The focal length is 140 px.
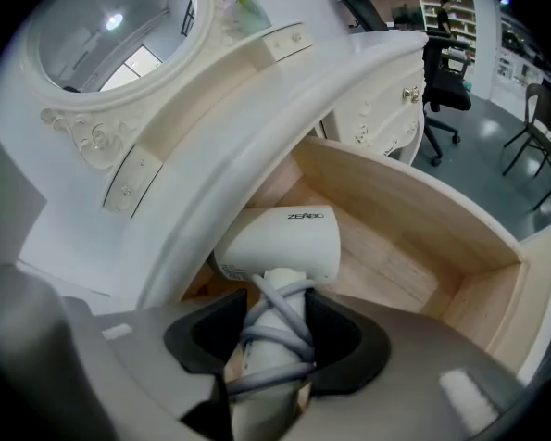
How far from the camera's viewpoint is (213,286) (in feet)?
0.666

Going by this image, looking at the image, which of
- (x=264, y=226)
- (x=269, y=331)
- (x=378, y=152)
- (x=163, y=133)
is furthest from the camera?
(x=163, y=133)

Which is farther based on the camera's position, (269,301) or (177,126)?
(177,126)

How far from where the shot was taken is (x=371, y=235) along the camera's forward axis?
136mm

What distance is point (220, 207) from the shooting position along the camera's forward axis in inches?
2.99

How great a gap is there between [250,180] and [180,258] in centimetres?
6.4

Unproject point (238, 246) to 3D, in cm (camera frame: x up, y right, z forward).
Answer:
(-1.9, -2.6, 9.5)

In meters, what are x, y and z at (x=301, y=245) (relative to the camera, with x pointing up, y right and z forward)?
(-0.016, 0.017, 0.088)

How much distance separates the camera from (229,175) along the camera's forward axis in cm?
7.5

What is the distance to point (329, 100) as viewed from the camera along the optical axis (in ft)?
0.268

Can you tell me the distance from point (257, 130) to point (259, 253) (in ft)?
0.258

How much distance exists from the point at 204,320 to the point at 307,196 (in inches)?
7.01

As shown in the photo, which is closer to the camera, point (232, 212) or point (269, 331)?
point (269, 331)

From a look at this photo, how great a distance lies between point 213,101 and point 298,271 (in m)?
0.400

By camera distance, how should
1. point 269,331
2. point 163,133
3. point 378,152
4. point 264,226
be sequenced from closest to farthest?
point 269,331, point 264,226, point 378,152, point 163,133

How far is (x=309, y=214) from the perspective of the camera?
95 mm

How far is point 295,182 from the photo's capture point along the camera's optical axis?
0.666ft

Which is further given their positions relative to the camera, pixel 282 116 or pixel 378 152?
pixel 378 152

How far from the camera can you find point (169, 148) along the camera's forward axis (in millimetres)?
255

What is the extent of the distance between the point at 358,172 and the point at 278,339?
0.134 metres

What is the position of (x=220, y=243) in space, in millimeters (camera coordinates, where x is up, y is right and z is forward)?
(-17, -40, 98)

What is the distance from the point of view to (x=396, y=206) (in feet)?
0.301
